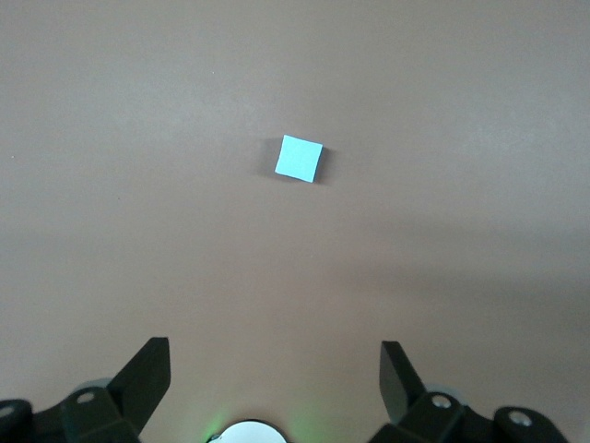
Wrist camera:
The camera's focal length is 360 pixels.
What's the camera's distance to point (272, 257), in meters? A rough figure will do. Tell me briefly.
About 0.63 m.
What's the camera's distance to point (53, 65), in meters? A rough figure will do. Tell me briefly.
About 0.59 m.
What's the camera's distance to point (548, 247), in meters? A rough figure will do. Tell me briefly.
About 0.61 m.
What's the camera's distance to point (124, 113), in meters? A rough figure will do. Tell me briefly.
About 0.60 m.
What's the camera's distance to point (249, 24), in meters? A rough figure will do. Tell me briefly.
About 0.57 m.
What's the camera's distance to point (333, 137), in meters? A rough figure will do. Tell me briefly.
About 0.59 m.
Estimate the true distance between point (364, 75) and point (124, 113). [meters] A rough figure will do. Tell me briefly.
Estimated: 0.40 m.
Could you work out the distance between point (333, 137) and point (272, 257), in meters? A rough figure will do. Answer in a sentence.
The distance is about 0.23 m.
